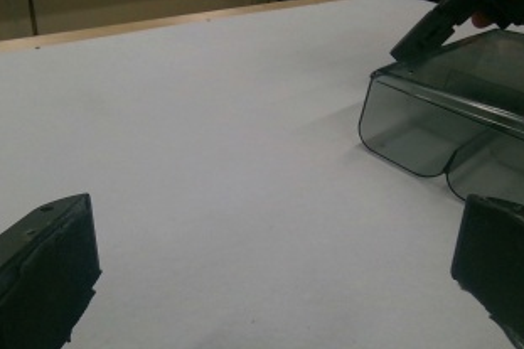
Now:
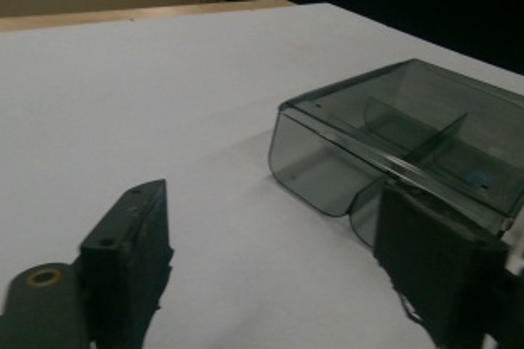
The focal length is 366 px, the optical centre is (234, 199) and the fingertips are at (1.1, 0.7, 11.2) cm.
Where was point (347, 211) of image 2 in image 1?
[444, 170]
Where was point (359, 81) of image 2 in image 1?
[447, 50]
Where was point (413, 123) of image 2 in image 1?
[503, 90]
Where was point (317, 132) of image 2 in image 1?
[413, 94]
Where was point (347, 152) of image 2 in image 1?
[446, 110]
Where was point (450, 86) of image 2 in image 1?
out of view
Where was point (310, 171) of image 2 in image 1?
[401, 138]
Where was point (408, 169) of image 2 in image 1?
[517, 120]
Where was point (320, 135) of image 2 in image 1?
[416, 97]
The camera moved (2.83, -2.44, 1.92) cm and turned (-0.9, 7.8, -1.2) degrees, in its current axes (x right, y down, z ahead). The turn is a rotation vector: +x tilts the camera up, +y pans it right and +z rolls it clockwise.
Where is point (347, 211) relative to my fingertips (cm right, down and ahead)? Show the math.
Same point in image 1: (444, 170)
Lens distortion: small
With the camera's turn undone = (444, 170) rotated by (0.9, -7.8, 1.2) degrees = (383, 170)
Parallax in y = 170 − 211 = -41 px
Pixels from centre = 170 − 199 = -29 px
Depth = (focal length × move down − pixels from centre × move ahead) ÷ parallax = (366 × (-2.44) − (-29) × 1.92) ÷ (-41) = (-893.04 − (-55.68)) ÷ (-41) = -837.36 ÷ (-41) = 20.4 cm
Right of the camera = (x − centre x) × depth ÷ focal length = (347 − 234) × 20.4 ÷ 366 = 6.3 cm
Down from the camera = (y − centre y) × depth ÷ focal length = (211 − 199) × 20.4 ÷ 366 = 0.7 cm
Offset = (right, down, depth) − fingertips = (6.3, 0.7, 20.4) − (1.1, 0.7, 11.2) = (5.2, 0.0, 9.2) cm
Would closing now pinch that exact spot? no
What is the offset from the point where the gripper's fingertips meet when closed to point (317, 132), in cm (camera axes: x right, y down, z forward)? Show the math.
Same point in image 1: (413, 94)
Lens distortion: small
With the camera's turn undone = (413, 94) rotated by (0.9, -7.8, 1.2) degrees = (357, 97)
Parallax in x = 357 − 317 = 40 px
Pixels from centre = 357 − 234 = 123 px
Depth = (focal length × move right − pixels from centre × move ahead) ÷ parallax = (366 × 2.83 − 123 × 1.92) ÷ 40 = (1035.78 − 236.16) ÷ 40 = 799.62 ÷ 40 = 20.0 cm
Right of the camera = (x − centre x) × depth ÷ focal length = (317 − 234) × 20.0 ÷ 366 = 4.5 cm
Down from the camera = (y − centre y) × depth ÷ focal length = (132 − 199) × 20.0 ÷ 366 = -3.7 cm
Offset = (right, down, depth) − fingertips = (4.5, -3.7, 20.0) − (1.1, 0.7, 11.2) = (3.4, -4.4, 8.8) cm
Would closing now pinch that exact spot? no
